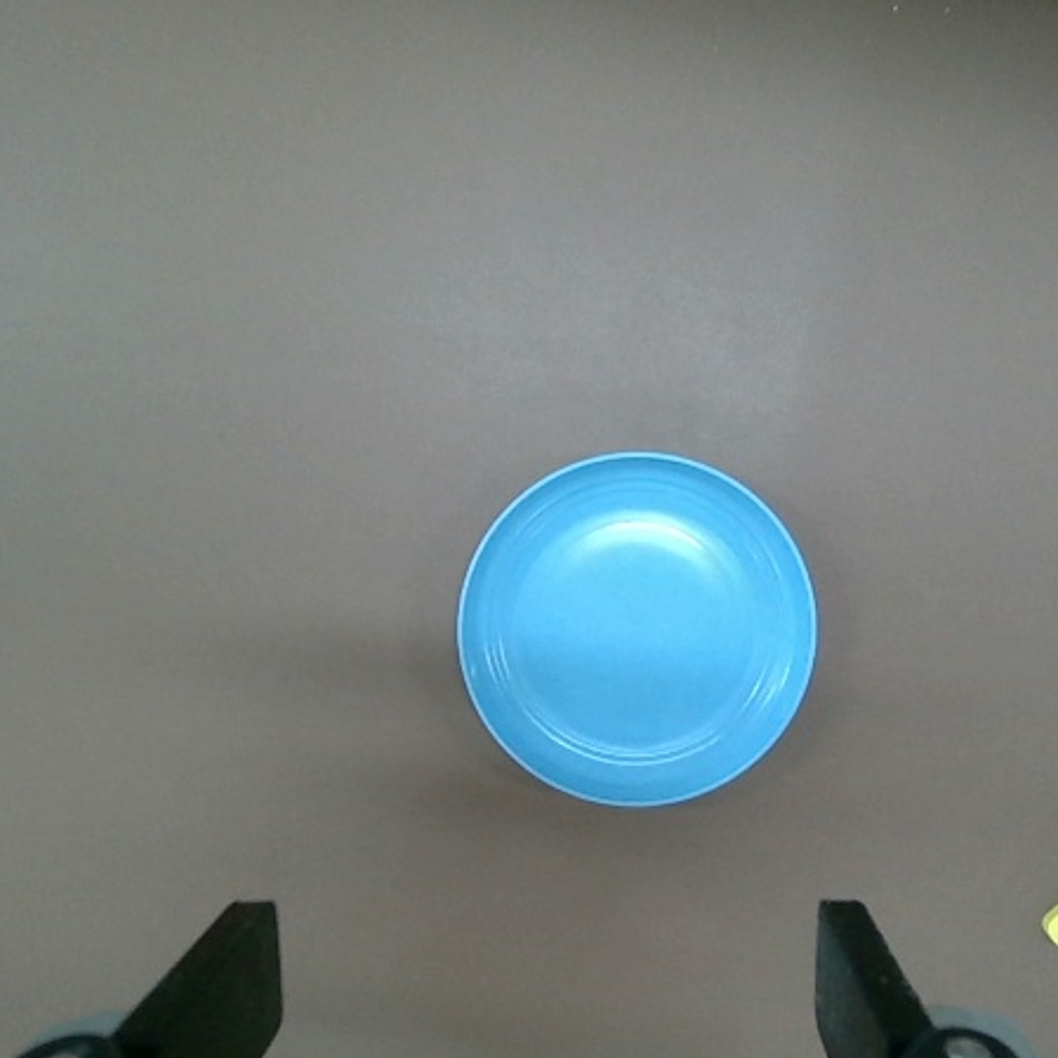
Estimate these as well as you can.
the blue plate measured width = 198 millimeters
